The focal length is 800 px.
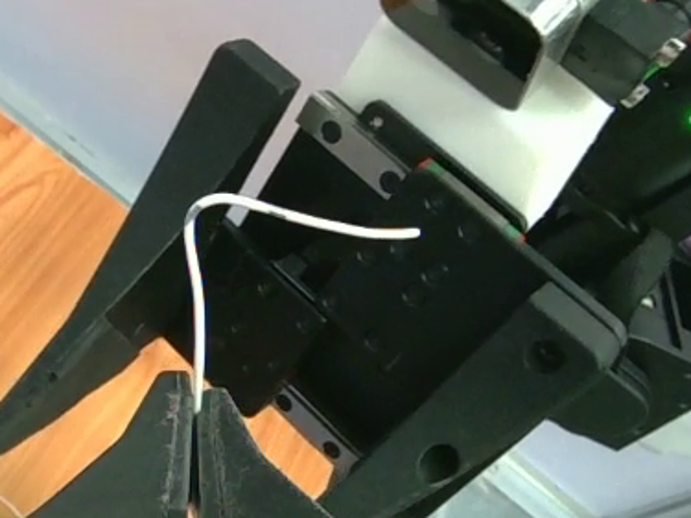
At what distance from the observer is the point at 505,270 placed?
192 mm

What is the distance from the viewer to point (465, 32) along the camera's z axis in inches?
7.09

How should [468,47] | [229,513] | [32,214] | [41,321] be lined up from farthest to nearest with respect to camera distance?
[32,214], [41,321], [468,47], [229,513]

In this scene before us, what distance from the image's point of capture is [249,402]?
23.8cm

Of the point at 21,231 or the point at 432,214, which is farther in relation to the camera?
the point at 21,231

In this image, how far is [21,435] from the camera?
19.2 centimetres

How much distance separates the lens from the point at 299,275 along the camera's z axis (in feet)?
0.733

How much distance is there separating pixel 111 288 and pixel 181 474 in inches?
4.18

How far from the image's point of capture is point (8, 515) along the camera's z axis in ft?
1.695

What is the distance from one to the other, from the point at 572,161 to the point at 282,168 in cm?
7.3

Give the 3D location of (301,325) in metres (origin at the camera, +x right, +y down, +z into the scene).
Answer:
(-0.013, 0.018, 0.220)

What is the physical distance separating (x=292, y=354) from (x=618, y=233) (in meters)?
0.110

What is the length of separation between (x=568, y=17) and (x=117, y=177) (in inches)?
27.51

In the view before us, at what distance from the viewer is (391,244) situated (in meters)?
0.200

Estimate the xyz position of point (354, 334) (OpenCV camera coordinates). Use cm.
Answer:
(0.2, 2.0, 21.3)

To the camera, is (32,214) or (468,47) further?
(32,214)

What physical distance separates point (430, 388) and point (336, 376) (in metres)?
0.032

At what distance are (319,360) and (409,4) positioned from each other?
0.325ft

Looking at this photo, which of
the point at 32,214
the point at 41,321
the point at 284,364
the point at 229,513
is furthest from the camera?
the point at 32,214

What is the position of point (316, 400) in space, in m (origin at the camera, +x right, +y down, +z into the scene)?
(-0.009, 0.042, 0.237)

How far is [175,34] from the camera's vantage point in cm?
70.5

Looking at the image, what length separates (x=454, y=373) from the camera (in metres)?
0.185

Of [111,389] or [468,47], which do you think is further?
[111,389]
